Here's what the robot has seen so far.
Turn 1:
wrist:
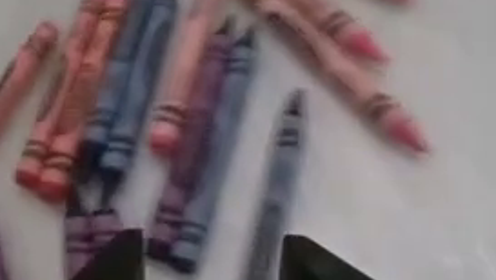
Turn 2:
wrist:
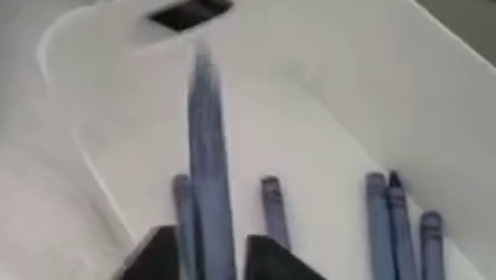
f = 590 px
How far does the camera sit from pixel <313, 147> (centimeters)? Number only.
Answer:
30.2
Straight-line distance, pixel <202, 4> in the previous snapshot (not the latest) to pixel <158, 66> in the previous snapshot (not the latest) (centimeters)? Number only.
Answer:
2.9
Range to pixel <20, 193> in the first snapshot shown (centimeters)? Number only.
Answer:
17.8
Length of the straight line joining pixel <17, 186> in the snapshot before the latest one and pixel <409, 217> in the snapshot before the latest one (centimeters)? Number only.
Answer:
12.1
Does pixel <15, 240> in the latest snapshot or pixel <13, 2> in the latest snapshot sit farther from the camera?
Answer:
pixel <13, 2> in the latest snapshot
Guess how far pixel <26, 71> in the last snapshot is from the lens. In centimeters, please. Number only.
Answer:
33.4
